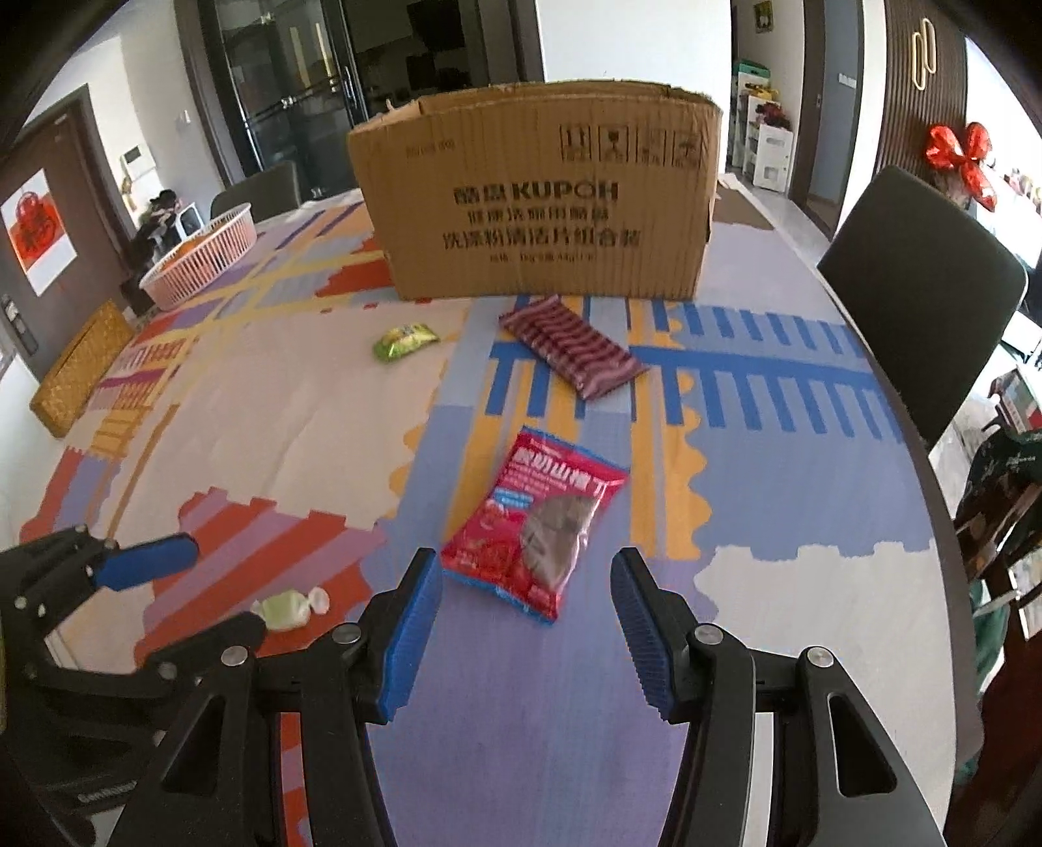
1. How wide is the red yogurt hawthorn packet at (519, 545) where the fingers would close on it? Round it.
5 centimeters
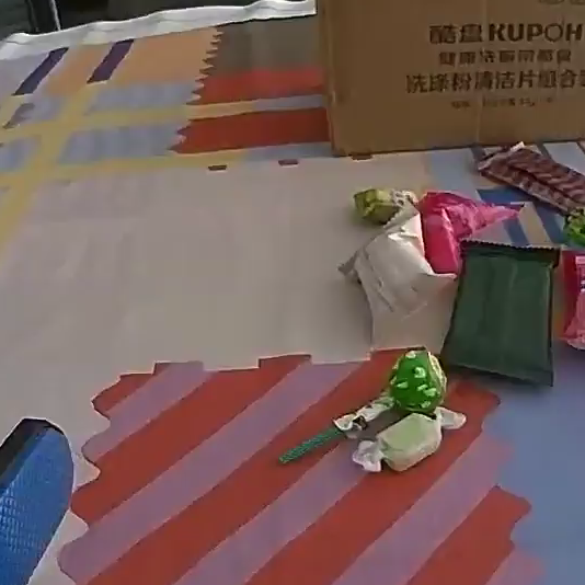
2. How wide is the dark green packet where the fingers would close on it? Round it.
5 centimeters
